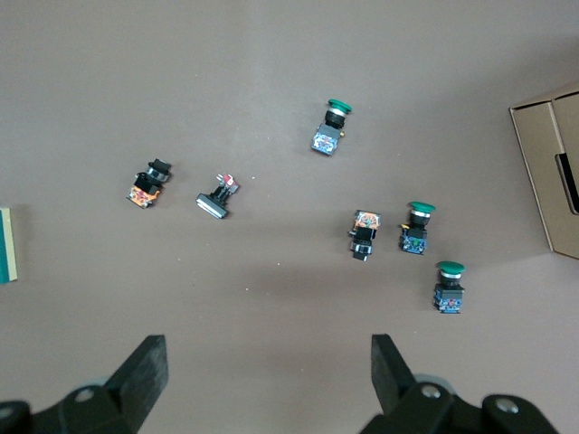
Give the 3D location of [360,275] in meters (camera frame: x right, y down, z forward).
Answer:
(0.112, 0.094, 0.573)

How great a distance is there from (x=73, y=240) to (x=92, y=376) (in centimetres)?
24.1

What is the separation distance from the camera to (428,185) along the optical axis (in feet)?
1.81

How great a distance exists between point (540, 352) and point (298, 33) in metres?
0.65

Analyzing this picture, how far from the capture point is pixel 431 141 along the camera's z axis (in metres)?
0.54

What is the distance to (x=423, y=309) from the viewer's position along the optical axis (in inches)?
22.77

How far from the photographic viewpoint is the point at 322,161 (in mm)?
550

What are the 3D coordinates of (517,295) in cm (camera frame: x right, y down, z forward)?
(37.0, 12.7, 57.2)

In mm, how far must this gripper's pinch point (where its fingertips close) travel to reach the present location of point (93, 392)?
76

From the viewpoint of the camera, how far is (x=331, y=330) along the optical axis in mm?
586

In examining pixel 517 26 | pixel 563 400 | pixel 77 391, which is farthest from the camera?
pixel 563 400

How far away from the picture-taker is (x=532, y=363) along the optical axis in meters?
0.58

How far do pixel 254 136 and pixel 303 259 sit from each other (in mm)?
211

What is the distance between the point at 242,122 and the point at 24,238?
409 mm

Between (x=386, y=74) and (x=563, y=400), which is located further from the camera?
(x=563, y=400)

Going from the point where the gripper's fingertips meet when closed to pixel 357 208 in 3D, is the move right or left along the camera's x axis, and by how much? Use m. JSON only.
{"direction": "right", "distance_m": 0.115}

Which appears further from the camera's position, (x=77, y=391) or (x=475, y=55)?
(x=475, y=55)

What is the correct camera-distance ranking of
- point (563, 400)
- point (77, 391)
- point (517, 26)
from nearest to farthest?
point (77, 391)
point (517, 26)
point (563, 400)

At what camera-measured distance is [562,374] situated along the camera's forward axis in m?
0.59

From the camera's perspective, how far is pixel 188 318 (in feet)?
1.93

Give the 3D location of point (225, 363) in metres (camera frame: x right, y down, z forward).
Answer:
(-0.114, 0.248, 0.597)

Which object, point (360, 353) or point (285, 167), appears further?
point (360, 353)

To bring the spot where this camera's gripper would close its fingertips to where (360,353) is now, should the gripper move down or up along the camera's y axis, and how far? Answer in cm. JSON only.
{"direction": "down", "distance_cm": 17.0}

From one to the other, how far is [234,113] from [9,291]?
1.594 feet

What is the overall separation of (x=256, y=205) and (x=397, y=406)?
1.556 ft

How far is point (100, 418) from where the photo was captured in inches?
3.76

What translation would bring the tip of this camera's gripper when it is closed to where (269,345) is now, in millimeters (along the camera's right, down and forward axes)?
(-28, 157, 428)
